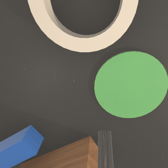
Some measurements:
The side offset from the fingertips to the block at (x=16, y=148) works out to 4.7 inches to the left.
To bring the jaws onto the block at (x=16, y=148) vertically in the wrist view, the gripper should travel 3.2 inches down.
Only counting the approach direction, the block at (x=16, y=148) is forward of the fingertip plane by 2.3 inches.
